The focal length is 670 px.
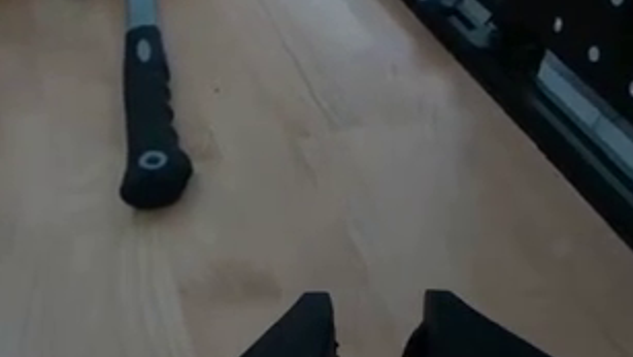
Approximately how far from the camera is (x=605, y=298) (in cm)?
30.7

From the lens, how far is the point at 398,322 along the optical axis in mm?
292

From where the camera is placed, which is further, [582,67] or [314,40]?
[314,40]

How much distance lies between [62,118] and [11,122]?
0.029 m

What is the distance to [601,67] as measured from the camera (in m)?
0.352

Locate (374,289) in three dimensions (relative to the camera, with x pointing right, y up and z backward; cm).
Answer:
(2.6, -5.1, -30.5)

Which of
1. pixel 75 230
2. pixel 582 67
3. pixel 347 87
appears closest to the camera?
pixel 75 230

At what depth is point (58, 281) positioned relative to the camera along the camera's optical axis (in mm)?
302

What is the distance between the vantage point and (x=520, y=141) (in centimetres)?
38.8

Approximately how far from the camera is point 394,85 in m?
0.423

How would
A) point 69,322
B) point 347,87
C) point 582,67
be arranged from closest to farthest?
point 69,322, point 582,67, point 347,87

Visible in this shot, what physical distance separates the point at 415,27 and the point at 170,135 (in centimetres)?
20.6

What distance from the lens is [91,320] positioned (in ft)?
0.942

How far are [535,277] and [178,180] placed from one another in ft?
0.587

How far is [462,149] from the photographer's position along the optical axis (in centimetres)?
38.0

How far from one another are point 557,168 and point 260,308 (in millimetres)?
186

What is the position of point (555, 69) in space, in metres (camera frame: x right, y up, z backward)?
(0.137, 0.062, -0.387)

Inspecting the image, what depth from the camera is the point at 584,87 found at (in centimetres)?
36.8

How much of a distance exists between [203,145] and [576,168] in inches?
8.00

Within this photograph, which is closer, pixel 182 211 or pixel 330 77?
pixel 182 211

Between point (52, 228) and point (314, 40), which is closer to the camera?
point (52, 228)

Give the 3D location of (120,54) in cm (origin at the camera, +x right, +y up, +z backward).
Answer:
(-12.8, 8.1, -43.7)

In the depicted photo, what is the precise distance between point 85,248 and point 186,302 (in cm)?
6.1
